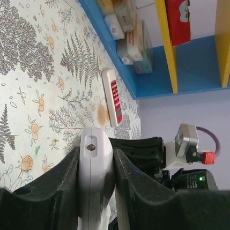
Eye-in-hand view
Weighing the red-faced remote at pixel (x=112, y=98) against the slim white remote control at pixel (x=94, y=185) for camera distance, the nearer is the slim white remote control.
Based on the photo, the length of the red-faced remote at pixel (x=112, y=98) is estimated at 5 inches.
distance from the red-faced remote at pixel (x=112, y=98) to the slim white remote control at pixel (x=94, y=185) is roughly 15 inches
